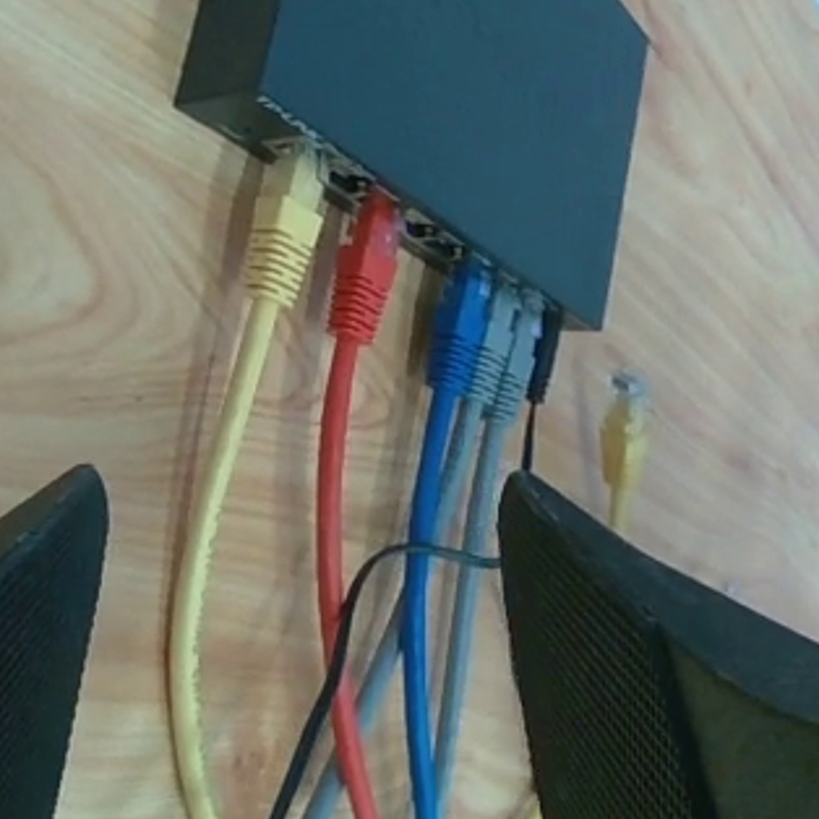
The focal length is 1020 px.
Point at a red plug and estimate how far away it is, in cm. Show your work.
Position in the image: (369, 259)
Opposite edges: (352, 339), (381, 193)
Size in the image = sqrt((381 - 352)^2 + (339 - 193)^2) = 149 px
Physical size ≈ 3.4 cm
Depth = focal length * physical size / size in the image = 1020 * 3.4 / 149 = 23.3 cm
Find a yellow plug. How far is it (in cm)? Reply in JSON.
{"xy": [629, 416], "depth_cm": 34.9}
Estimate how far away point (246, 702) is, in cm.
23.4
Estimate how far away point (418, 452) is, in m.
0.283
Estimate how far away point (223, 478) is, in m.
0.214
